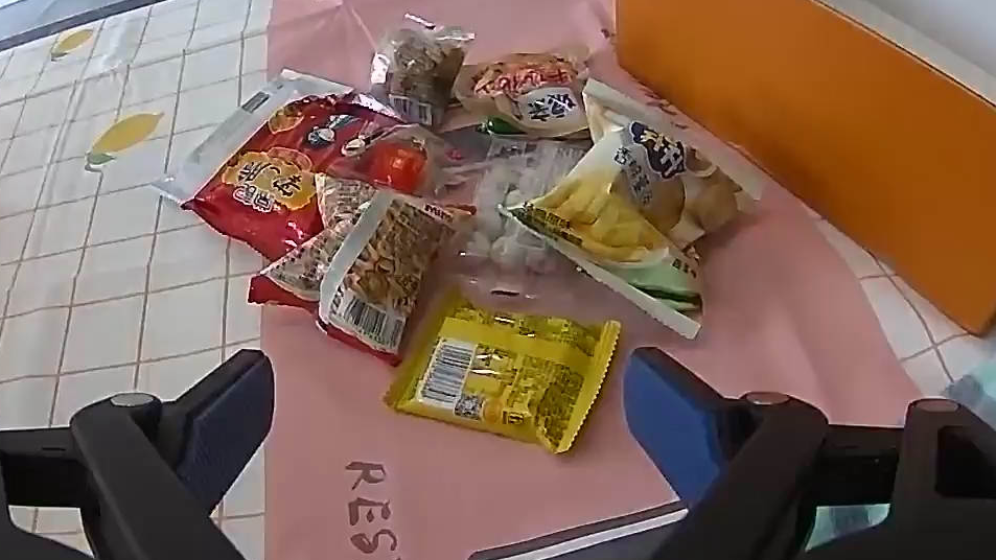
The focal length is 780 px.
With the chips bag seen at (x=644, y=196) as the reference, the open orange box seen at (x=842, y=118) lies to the right in the picture.
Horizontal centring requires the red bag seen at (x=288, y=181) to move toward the right.
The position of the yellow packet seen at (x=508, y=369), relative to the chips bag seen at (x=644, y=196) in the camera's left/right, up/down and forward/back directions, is 0.065 m left, 0.074 m down and 0.022 m back.
